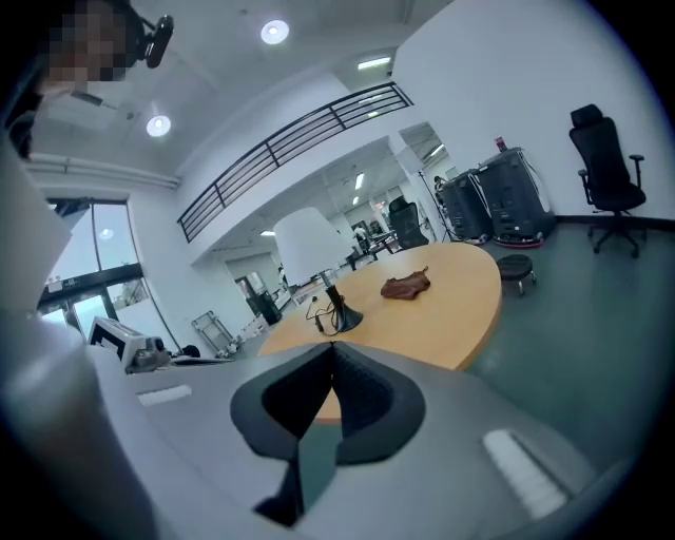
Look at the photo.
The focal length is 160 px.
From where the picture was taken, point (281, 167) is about 2671 mm away.
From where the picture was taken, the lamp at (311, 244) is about 374 mm away.
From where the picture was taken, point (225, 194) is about 2943 mm away.
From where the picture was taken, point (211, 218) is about 3016 mm away.
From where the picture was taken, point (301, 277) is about 379 mm away.
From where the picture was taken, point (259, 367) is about 65 mm away.
